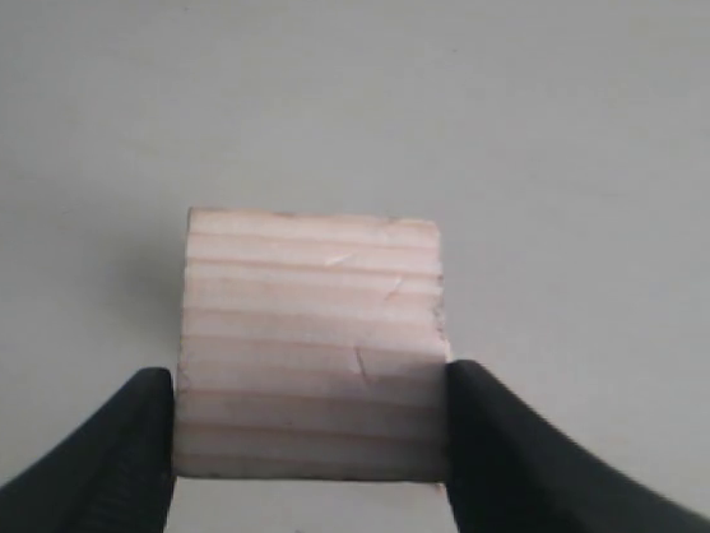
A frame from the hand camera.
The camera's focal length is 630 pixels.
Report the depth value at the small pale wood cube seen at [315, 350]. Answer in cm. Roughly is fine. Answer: The camera is 11cm from the small pale wood cube seen at [315, 350].
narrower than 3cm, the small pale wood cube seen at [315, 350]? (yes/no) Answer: No
